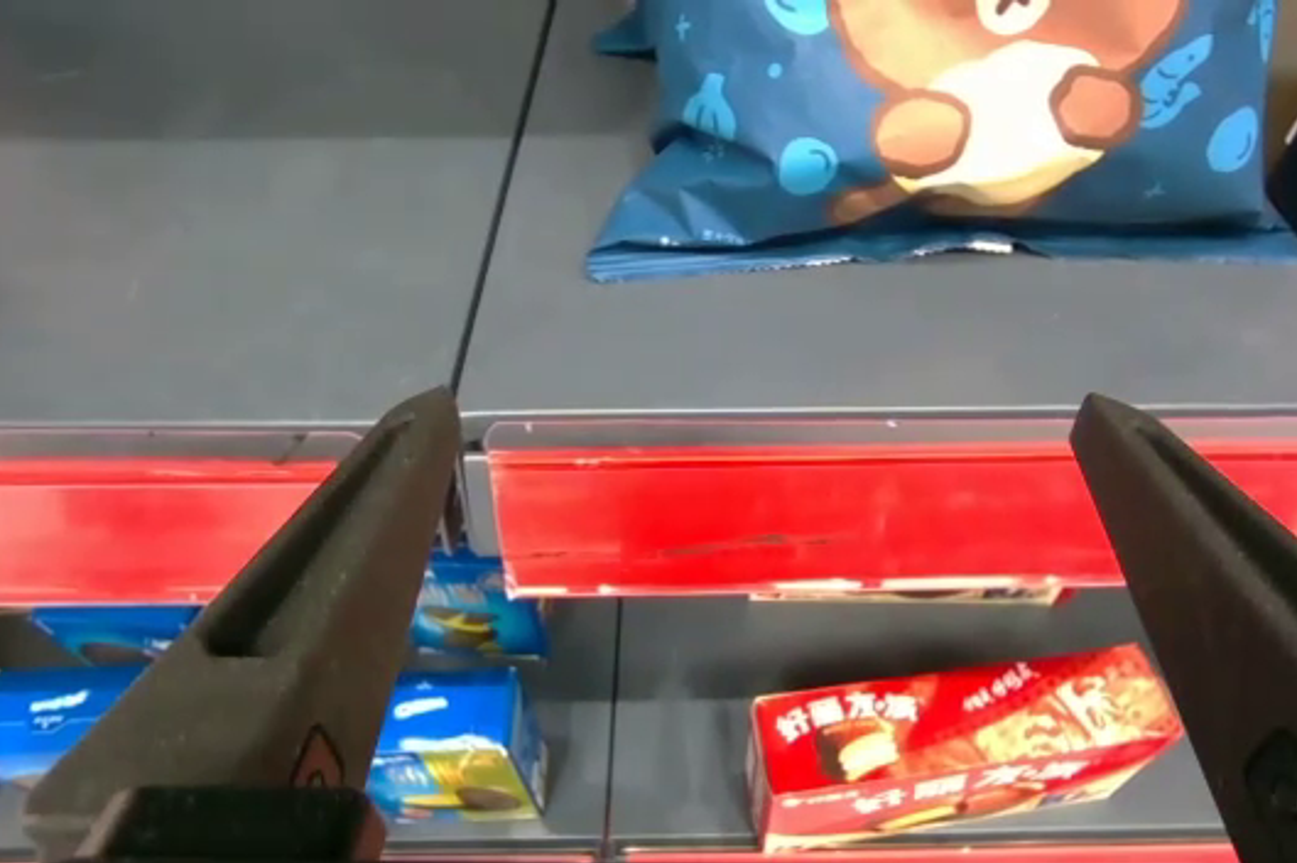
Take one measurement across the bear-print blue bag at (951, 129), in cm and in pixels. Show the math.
True size ≈ 16.4 cm
Edge pixels: (653, 140), (1261, 119)
Size in pixels = sqrt((1261 - 653)^2 + (140 - 119)^2) = 608 px
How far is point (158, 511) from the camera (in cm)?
19.8
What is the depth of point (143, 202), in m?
0.258
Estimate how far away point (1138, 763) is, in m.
0.478
